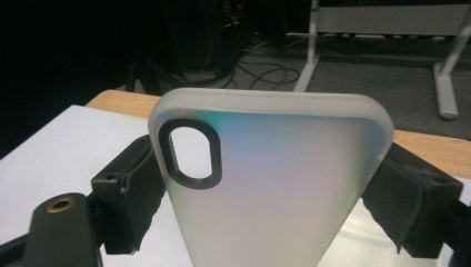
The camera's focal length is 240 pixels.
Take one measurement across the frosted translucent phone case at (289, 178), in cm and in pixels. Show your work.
True span: about 6.6 cm
Opposite edges: (164, 178), (370, 178)
Apparent span = 370 - 164 = 206 px
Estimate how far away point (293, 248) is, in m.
0.102
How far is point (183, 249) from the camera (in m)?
0.297
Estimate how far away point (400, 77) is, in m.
1.491
